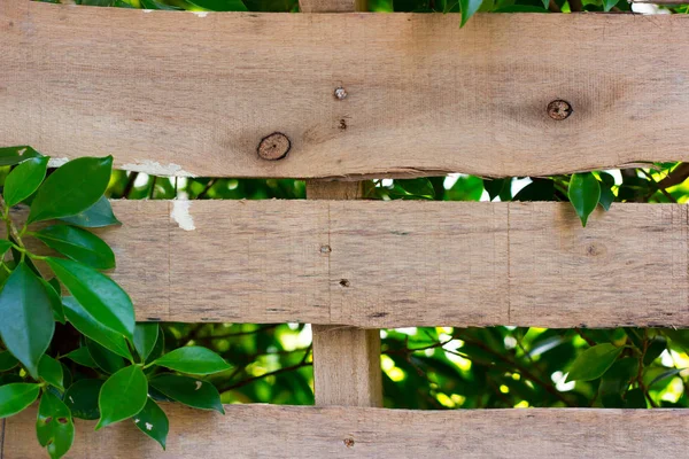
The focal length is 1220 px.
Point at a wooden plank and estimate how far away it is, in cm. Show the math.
Pixel: (402, 265)
Edge pixels: (117, 256), (687, 270)
Size in pixels = √((687 − 117)² + (270 − 256)²) = 570 px
Actual size ≈ 46.4 cm
Distance = focal length × actual size / size in pixels = 1220 × 46.4 / 570 = 99.3 cm
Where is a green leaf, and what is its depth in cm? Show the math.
Pixel: (97, 295)
Edge pixels: (48, 257), (133, 327)
Size in pixels = √((133 − 48)² + (327 − 257)²) = 110 px
Actual size ≈ 8.2 cm
Distance = focal length × actual size / size in pixels = 1220 × 8.2 / 110 = 90.9 cm
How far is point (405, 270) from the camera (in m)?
0.996
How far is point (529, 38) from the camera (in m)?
0.998
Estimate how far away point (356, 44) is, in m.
1.007
